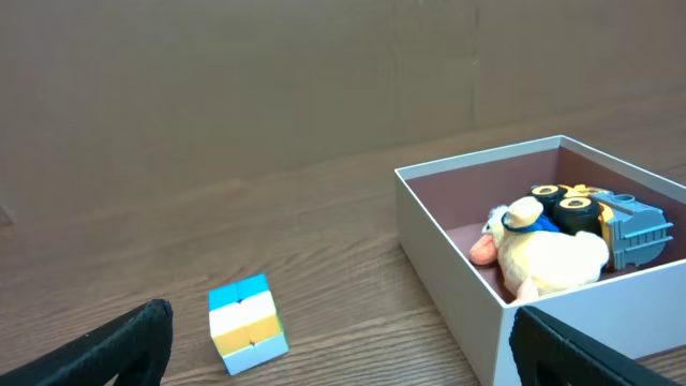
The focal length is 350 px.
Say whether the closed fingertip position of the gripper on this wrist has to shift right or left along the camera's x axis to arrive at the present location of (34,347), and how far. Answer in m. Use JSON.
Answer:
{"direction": "left", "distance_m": 0.295}

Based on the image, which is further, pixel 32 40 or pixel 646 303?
pixel 32 40

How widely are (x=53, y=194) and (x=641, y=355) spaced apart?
2.486 ft

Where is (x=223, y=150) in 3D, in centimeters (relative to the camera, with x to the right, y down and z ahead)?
(-20.3, -7.3, 58.1)

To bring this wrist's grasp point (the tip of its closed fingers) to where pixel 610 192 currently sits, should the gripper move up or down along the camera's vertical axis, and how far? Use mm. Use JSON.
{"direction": "up", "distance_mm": 35}

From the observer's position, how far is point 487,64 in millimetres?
605

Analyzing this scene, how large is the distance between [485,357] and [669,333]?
0.409ft

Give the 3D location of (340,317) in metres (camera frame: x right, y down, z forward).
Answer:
(-0.004, 0.111, 0.312)

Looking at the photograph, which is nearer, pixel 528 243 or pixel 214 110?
pixel 528 243

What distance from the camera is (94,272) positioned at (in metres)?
0.42

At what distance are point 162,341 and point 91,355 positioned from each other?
0.084ft

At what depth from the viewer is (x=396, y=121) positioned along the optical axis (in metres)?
0.62

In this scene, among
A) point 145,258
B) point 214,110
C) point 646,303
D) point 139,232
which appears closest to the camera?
point 646,303

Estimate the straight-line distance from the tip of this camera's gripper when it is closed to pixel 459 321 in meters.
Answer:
0.19

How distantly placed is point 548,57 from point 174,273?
693 mm

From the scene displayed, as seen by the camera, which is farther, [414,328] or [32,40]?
[32,40]

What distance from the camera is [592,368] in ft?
0.21

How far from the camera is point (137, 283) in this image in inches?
15.47

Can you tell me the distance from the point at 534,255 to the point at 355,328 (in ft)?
0.52

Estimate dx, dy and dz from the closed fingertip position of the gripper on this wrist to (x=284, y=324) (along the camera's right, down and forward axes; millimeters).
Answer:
(-54, 84, 220)

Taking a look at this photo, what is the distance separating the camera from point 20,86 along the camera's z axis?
48.2 cm

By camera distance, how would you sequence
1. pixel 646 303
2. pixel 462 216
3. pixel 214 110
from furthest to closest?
pixel 214 110
pixel 462 216
pixel 646 303

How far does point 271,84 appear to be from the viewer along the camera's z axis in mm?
549

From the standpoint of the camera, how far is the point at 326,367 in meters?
0.27

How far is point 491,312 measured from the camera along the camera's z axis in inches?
7.94

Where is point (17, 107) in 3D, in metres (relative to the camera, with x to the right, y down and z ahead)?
(-0.468, -0.124, 0.493)

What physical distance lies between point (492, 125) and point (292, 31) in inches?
15.91
